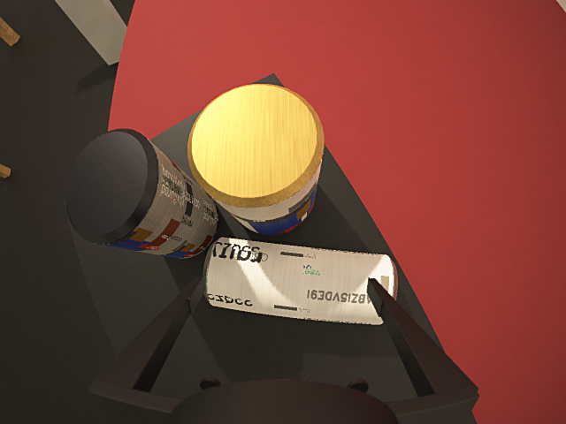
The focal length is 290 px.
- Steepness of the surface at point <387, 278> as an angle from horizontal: 19°
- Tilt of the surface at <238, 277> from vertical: 87°
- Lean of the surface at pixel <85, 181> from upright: 90°
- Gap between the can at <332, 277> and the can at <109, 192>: 1 centimetre
